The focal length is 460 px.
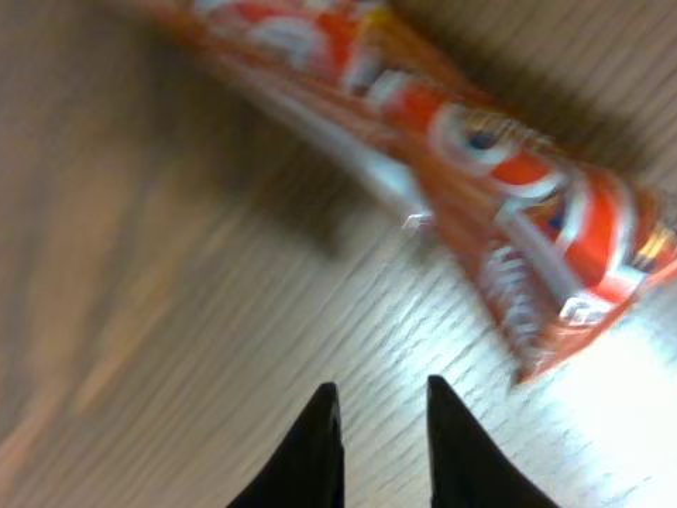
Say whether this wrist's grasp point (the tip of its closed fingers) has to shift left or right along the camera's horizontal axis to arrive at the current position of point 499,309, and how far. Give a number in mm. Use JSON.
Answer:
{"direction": "right", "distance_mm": 27}

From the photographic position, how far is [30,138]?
127 mm

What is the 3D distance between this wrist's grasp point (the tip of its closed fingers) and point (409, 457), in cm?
6.2

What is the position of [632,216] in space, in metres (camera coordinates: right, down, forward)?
(0.056, -0.007, 0.082)

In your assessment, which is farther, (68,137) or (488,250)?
(68,137)

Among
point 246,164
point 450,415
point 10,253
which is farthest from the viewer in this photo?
point 10,253

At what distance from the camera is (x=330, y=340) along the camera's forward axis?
0.135m

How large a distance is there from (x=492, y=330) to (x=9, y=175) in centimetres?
14.1

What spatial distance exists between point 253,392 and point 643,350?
4.55 inches

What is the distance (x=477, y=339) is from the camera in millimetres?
127

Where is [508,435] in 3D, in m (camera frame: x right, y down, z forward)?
(0.052, 0.056, 0.137)

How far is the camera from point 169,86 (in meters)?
0.116

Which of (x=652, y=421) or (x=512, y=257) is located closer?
(x=512, y=257)

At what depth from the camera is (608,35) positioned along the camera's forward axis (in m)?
0.096

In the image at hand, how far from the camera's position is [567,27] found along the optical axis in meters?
0.097

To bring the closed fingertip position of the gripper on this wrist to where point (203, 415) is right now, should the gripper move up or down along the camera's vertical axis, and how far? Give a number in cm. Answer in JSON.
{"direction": "down", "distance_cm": 1.8}

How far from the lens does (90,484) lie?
0.171m

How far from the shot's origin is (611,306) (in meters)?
0.084

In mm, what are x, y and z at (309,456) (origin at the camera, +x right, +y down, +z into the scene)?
(-4, 29, 65)

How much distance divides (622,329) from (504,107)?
69mm

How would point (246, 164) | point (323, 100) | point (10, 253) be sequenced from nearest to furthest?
point (323, 100), point (246, 164), point (10, 253)

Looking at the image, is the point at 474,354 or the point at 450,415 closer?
the point at 450,415

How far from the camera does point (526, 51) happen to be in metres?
0.100

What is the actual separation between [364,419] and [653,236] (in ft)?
0.318

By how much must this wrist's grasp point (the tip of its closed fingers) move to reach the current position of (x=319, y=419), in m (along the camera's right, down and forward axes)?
(-0.010, -0.007, -0.019)

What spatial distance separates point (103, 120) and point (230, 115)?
1.34 inches
